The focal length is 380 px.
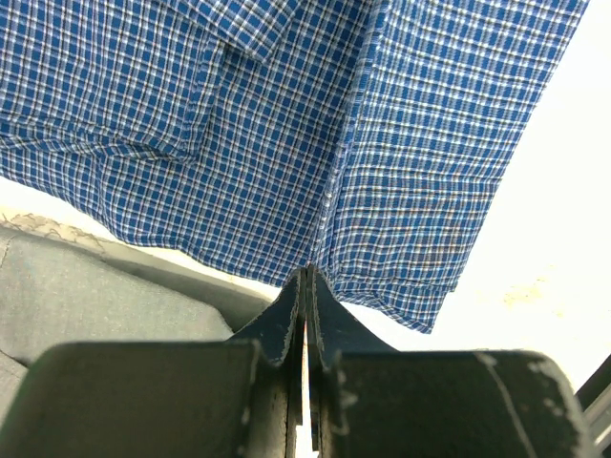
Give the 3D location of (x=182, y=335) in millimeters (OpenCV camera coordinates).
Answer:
(-72, 59, 210)

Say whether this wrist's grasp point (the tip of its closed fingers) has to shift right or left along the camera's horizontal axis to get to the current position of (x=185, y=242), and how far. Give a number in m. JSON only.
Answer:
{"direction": "left", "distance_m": 0.066}

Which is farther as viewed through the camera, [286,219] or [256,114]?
[286,219]

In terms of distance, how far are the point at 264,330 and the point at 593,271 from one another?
0.217 m

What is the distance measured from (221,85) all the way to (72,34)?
0.227 feet

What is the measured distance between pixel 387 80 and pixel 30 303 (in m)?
0.225

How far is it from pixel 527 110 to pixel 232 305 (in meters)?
0.189

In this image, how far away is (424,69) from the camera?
0.163m

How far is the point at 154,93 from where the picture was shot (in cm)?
17.4

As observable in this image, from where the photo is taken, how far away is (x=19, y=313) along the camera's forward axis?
213mm

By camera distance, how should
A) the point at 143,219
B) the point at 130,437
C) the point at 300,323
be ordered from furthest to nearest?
the point at 143,219 > the point at 300,323 > the point at 130,437

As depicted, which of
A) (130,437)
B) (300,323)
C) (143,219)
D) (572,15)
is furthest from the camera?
(143,219)

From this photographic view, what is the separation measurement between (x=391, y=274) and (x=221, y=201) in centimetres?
9.9

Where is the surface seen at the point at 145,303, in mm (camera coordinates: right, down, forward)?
(-91, 41, 205)

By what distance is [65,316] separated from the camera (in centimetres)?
21.1

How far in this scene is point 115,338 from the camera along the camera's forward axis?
213 millimetres

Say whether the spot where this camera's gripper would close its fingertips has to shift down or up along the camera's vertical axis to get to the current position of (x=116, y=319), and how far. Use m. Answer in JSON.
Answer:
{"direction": "down", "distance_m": 0.032}

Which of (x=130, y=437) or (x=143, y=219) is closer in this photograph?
(x=130, y=437)

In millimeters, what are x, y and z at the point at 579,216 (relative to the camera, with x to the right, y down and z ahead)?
(147, -8, 201)

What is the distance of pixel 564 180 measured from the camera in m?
0.194

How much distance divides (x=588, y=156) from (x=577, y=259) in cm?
5.9

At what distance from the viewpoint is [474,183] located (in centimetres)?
18.7

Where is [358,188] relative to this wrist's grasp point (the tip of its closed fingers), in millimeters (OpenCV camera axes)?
(24, -38, 26)

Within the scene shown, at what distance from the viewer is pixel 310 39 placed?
166mm

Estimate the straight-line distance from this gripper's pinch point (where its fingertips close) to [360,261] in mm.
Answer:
49

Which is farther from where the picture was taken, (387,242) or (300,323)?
(387,242)

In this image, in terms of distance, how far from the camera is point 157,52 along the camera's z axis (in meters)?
0.167
